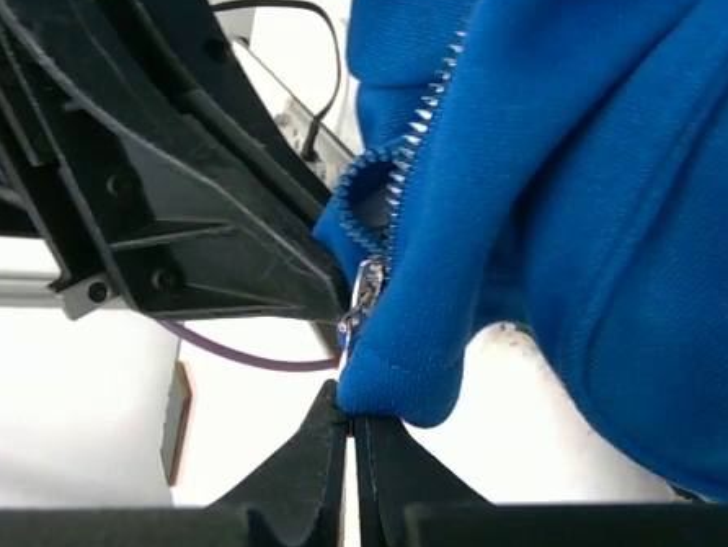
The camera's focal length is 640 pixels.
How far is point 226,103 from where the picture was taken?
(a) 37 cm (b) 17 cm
b

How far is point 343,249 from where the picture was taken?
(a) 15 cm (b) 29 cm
a

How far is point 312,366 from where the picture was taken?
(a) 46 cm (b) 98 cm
a

